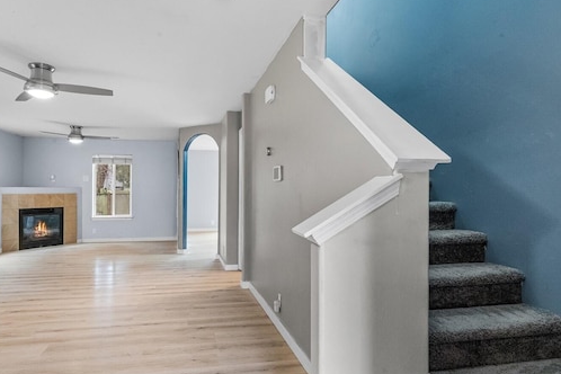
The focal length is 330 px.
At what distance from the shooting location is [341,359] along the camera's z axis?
133 cm

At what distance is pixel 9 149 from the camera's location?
6.78 m

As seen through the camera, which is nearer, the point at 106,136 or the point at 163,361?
the point at 163,361

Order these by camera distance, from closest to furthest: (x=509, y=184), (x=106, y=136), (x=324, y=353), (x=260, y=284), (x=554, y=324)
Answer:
(x=324, y=353) → (x=554, y=324) → (x=509, y=184) → (x=260, y=284) → (x=106, y=136)

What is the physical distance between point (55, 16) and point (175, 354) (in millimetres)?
2605

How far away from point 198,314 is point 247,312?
19.3 inches

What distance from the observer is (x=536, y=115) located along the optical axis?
202cm

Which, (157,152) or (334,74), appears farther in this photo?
(157,152)

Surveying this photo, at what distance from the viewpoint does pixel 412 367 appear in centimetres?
141

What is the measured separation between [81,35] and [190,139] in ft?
12.4

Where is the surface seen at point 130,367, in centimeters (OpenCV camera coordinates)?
(-105, 126, 218)

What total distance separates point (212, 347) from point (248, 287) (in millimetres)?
1660

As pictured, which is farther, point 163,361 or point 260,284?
point 260,284

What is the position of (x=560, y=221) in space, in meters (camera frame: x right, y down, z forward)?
(1.46, 0.19, 1.87)

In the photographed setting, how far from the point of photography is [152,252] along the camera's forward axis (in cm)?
651

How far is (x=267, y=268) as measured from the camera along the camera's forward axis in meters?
3.33

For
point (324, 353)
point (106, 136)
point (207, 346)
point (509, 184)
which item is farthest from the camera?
point (106, 136)

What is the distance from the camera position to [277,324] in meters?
2.92

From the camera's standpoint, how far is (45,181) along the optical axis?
755 cm

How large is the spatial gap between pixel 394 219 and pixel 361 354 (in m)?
0.57

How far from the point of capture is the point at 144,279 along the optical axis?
4.50 m

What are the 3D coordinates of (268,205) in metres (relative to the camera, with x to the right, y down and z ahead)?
(-0.12, 0.19, 3.29)

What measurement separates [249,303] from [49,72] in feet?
10.3
